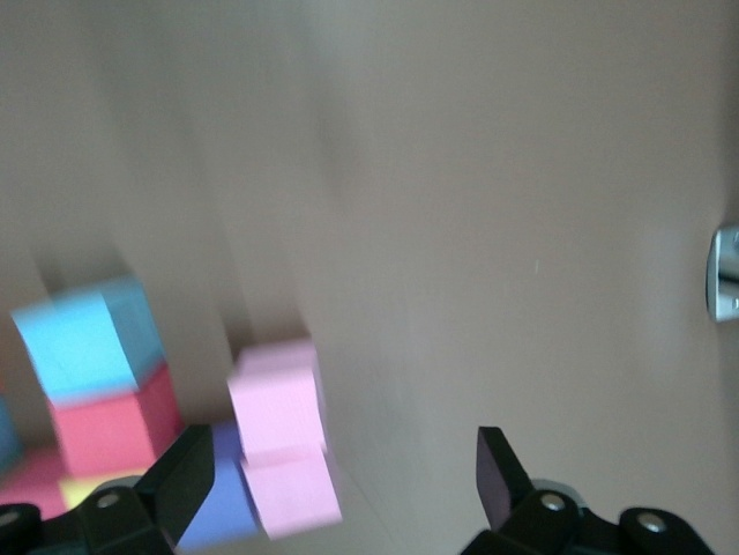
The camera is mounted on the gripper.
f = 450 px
Seen from the camera, does reaching the light blue block @ (94, 346) from its right put the hand between the end pink block @ (273, 387) and the light blue block @ (94, 346)?
(A) no
(B) yes
Answer:
(B) yes
If the red block @ (119, 433) were moved to the other side of the end pink block @ (273, 387), which way would it travel in the picture, right or left?
(A) left
(B) right
Answer:
(B) right
A caption banner slides in from one edge of the photo. From which edge, top or bottom, must it come to cover the red block @ (119, 433) before the light blue block @ (94, 346)?
(A) bottom
(B) top
Answer:
(A) bottom
